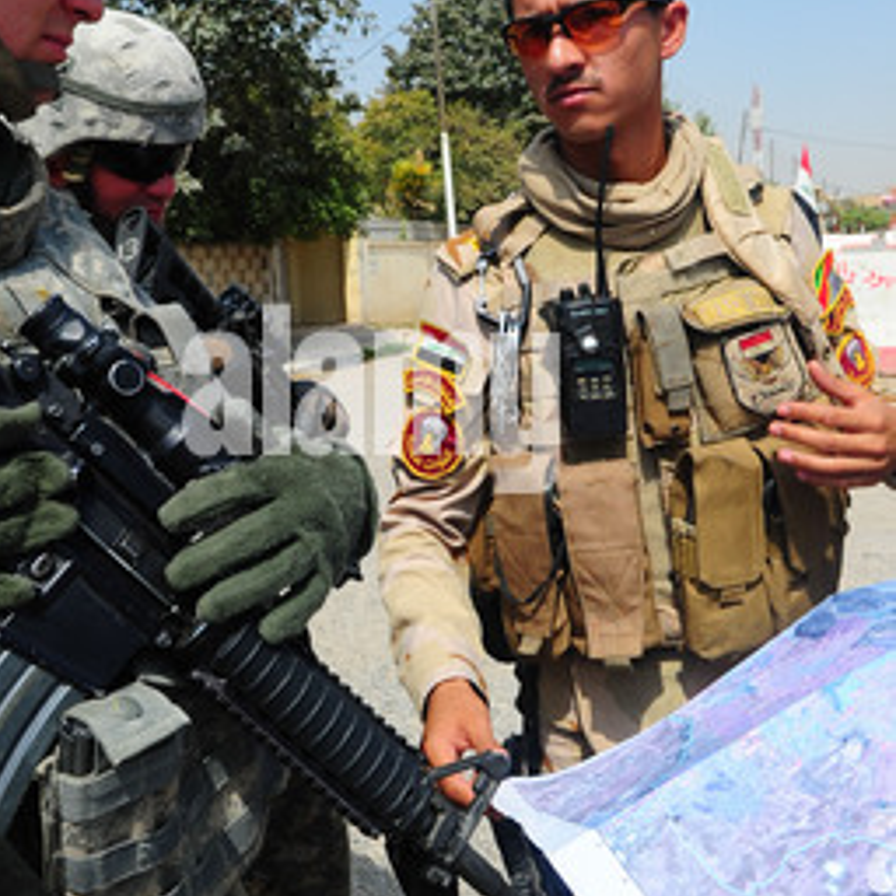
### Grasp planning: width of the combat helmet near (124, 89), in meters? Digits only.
0.23

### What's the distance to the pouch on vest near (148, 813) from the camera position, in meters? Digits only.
1.04

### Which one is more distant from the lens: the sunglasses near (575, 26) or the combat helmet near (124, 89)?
combat helmet

